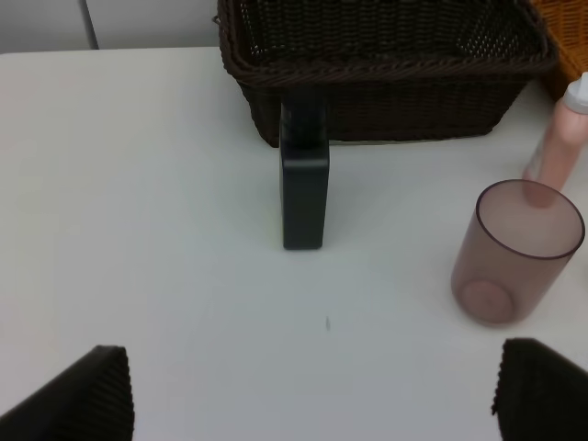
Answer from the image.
Prompt: Exercise: find the lateral displacement from the fingertips to the dark basket near (405, 69). Round it.
Response: 9 centimeters right

Prompt: Along the gripper's axis, how far is the pink white-capped bottle near (554, 160) ahead of the jaws? Round it.
Response: 34 centimeters

Prompt: How far to the left or right of where the gripper is pointing is the pink white-capped bottle near (554, 160)? Round it.
Response: 21 centimeters right

Prompt: From fingertips to the translucent purplish cup near (521, 241), what's the distance? Round it.
Response: 33 centimeters

Prompt: How far up or down in the gripper frame must the TCP shift to be aligned with the dark basket near (405, 69)? Round it.
Response: 1 centimeter up

Prompt: Forward distance along the tool axis, fingertips to the dark basket near (405, 69)? Round it.
Response: 38 centimeters

